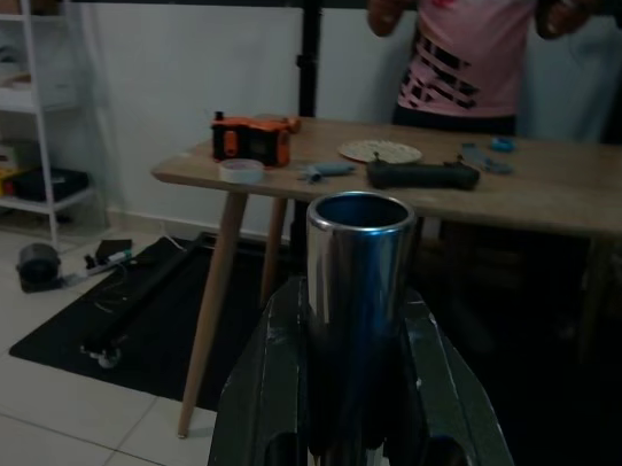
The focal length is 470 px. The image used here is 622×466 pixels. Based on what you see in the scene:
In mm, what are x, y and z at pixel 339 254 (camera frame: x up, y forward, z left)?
(-3, 68, -4)

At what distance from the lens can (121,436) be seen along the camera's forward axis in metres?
1.105

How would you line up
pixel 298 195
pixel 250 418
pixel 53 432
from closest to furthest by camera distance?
pixel 250 418
pixel 298 195
pixel 53 432

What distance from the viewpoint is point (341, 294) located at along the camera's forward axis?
0.071 metres

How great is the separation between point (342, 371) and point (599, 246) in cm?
133.4

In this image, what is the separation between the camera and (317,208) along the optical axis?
7.8cm

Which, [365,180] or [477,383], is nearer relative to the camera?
[477,383]

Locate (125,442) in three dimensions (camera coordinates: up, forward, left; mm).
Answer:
(-497, 1093, 439)

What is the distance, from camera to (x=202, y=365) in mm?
1046

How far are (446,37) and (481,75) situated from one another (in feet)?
0.414

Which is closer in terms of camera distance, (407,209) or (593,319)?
(407,209)

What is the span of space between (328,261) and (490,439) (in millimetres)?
34

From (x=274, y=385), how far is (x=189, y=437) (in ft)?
3.874

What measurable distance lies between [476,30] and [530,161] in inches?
13.98

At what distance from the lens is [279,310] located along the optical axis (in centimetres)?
8.4

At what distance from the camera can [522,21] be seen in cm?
111.4

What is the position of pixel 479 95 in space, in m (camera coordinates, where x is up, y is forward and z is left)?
(0.346, 1.174, -0.424)

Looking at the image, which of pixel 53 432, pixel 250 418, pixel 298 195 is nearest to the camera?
pixel 250 418

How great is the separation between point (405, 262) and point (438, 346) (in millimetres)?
16

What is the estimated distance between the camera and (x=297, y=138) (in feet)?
3.575

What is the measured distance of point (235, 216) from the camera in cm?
95.1

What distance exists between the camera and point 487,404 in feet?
0.225
